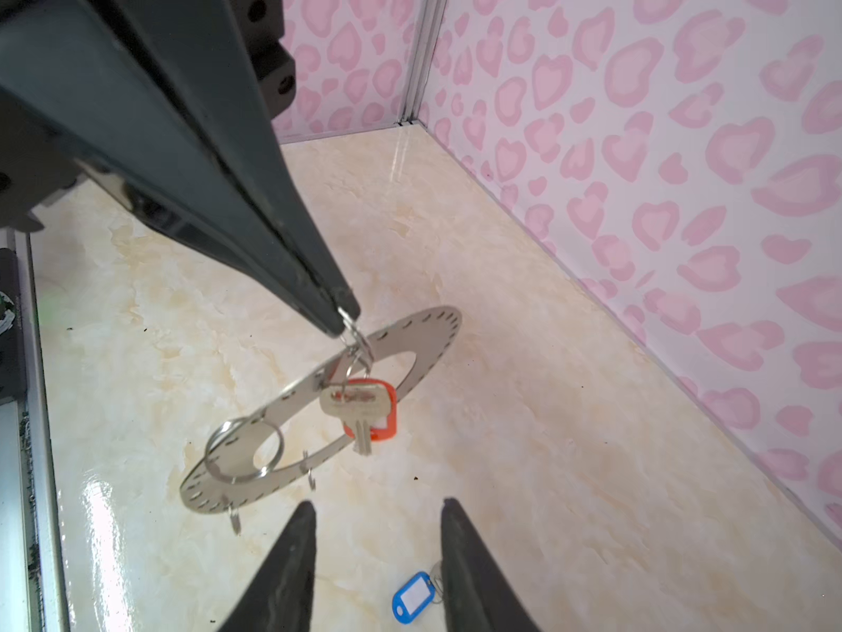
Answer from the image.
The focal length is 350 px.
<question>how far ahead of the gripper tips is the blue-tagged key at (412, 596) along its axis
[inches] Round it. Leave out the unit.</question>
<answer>4</answer>
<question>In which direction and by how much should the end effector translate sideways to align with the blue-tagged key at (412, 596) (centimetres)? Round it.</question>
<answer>right 3</answer>
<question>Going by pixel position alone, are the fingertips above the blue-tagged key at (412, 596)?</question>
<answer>yes</answer>
